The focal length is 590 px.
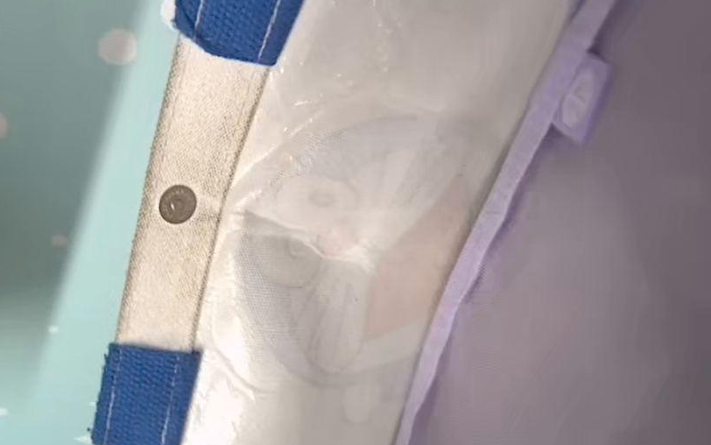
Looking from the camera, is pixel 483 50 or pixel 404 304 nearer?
pixel 483 50

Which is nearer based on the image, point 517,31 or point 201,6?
point 201,6

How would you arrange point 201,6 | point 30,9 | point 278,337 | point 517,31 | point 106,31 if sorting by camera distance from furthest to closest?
point 106,31 > point 30,9 > point 278,337 > point 517,31 > point 201,6

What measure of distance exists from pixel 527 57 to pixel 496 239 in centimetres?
7.7

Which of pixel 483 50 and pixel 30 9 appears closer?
pixel 483 50

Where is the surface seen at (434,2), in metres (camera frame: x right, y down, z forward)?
(0.022, -0.062, 0.185)

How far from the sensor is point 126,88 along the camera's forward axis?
30.3cm

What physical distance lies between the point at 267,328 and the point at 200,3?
0.114 meters

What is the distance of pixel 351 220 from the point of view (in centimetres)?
23.0

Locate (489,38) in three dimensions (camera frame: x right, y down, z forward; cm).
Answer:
(3.9, -5.5, 19.7)

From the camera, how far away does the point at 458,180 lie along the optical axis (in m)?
0.235

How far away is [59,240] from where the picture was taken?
1.167ft

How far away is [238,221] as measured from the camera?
0.213 m

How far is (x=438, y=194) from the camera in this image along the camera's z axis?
0.773 ft

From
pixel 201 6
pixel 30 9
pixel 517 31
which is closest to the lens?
pixel 201 6

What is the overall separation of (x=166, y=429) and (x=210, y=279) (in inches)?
2.24

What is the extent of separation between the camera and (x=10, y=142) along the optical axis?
0.970 feet

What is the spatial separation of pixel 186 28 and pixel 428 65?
3.07 inches

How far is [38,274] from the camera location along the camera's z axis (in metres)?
0.369

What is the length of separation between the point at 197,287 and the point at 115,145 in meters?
0.151

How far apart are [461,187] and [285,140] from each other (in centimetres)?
7.4

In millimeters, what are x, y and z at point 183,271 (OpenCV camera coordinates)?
(-66, 17, 213)

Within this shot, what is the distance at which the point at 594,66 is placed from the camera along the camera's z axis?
213mm
